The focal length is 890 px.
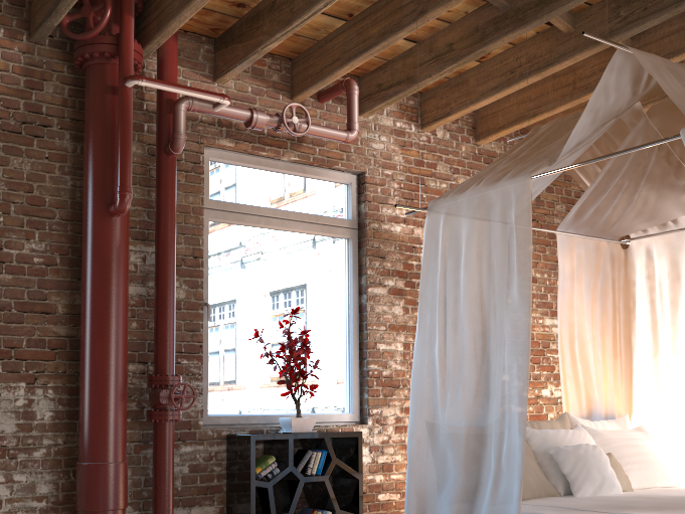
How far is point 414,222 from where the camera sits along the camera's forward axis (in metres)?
6.66

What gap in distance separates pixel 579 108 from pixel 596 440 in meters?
2.91

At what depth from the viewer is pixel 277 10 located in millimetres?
5226

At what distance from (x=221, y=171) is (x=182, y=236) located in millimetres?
586

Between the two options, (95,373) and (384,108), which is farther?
(384,108)

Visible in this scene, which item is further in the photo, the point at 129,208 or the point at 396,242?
the point at 396,242

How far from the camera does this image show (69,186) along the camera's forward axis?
16.8 feet

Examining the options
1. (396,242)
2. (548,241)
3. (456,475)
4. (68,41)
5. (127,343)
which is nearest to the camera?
(456,475)

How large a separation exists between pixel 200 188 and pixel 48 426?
1.74m

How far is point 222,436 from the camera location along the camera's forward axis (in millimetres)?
5451

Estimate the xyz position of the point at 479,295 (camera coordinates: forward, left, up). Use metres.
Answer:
(4.54, -0.70, -0.20)

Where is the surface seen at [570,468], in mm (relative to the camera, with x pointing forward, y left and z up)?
(4798, -1258, -1158)

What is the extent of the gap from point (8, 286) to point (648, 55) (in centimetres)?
346

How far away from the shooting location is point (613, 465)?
16.5 ft

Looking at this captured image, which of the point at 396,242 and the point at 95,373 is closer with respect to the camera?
the point at 95,373

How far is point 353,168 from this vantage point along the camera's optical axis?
6.39 metres

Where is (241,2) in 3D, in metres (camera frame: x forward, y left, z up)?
(5.39, 0.60, 1.50)

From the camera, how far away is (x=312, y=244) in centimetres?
619

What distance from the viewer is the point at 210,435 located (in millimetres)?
5401

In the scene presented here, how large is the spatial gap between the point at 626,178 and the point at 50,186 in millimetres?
3358

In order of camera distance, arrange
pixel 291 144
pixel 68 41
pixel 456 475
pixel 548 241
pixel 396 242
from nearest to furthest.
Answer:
pixel 456 475 < pixel 68 41 < pixel 291 144 < pixel 396 242 < pixel 548 241

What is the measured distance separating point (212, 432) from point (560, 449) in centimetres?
209

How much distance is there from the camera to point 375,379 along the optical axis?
6236 mm
